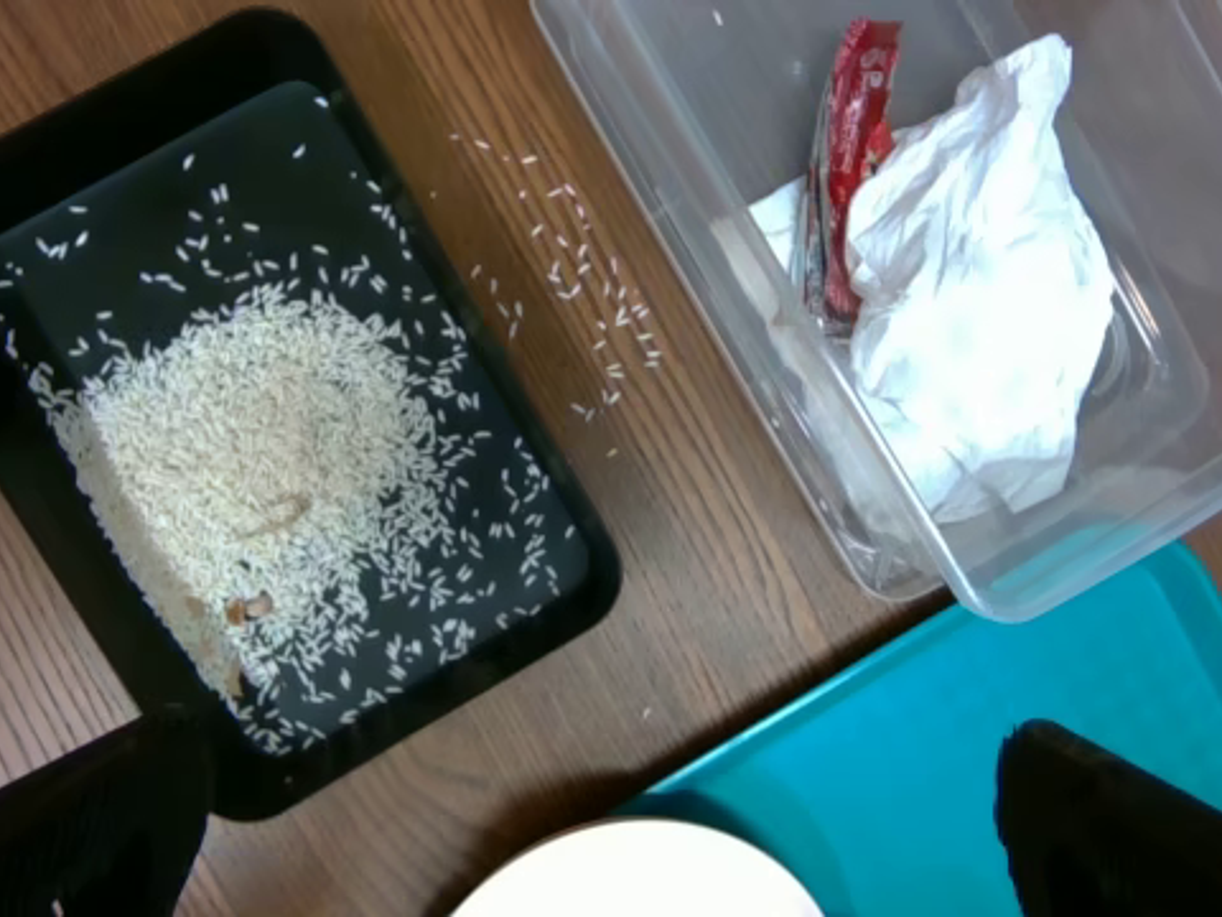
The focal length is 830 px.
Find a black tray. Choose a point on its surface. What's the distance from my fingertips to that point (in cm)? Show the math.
Where the fingertips would meet: pixel (602, 755), depth ≈ 9.5 cm
Black tray: pixel (72, 161), depth ≈ 33.0 cm
Ahead = object depth - fingertip depth = 33.0 - 9.5 = 23.5 cm
Right of the fingertips ≈ -21.6 cm
Down from the fingertips ≈ -15.5 cm
Straight-line distance = √(ahead² + right² + down²) = √(23.5² + (-21.6)² + (-15.5)²) = 35.5 cm
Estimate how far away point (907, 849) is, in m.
0.374
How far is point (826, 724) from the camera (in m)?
0.370
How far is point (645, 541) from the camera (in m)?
0.363
